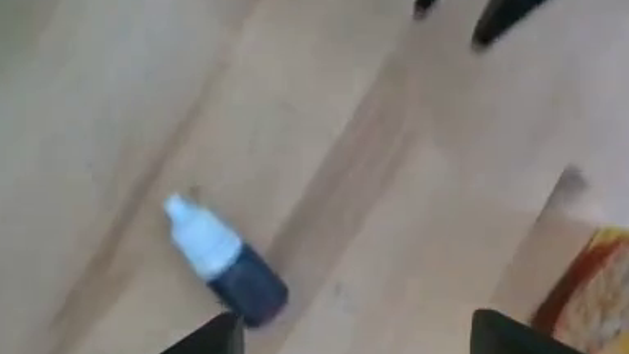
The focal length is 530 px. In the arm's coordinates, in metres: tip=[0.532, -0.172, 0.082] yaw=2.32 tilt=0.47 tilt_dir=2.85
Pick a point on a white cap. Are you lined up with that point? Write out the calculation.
White cap: at (223, 266)
Going straight down, the gripper lands at: (257, 275)
Error right in the image: about -0.011 m
Error up in the image: about 0.004 m
Image right, in the arm's axes = (cos(yaw), sin(yaw)) = (cos(2.32), sin(2.32)) = (-0.681, 0.732)
Image up, in the arm's axes = (-sin(yaw), cos(yaw)) = (-0.732, -0.681)
Move = error right * image right + error up * image up = -0.011 * (-0.681, 0.732) + 0.004 * (-0.732, -0.681) = (0.005, -0.011) m
Goal = tip + move = (0.532, -0.172) + (0.005, -0.011) = (0.537, -0.183) m
Distance to move = sqrt(0.005^2 + (-0.011)^2) = 0.012 m
Lined up (within 0.02 m)? 0.012 < 0.02, so yes
